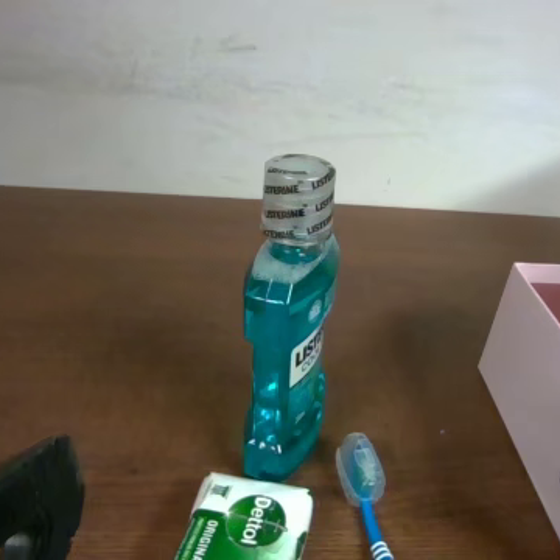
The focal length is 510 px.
range to the green-and-white soap pack at (251, 518) from gripper tips: 6.2 inches.
tool tip to the teal mouthwash bottle at (294, 265): 5.4 inches.
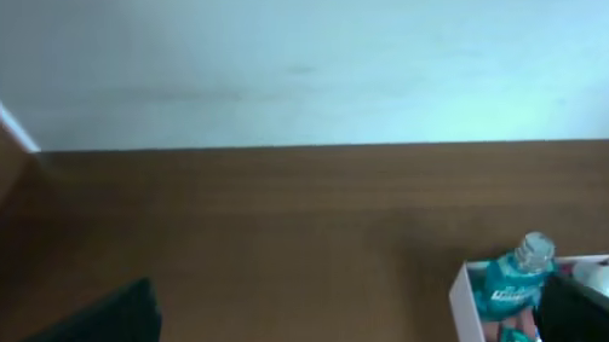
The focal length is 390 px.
range to the teal mouthwash bottle at (518, 271) from gripper tips: 15.2 inches.
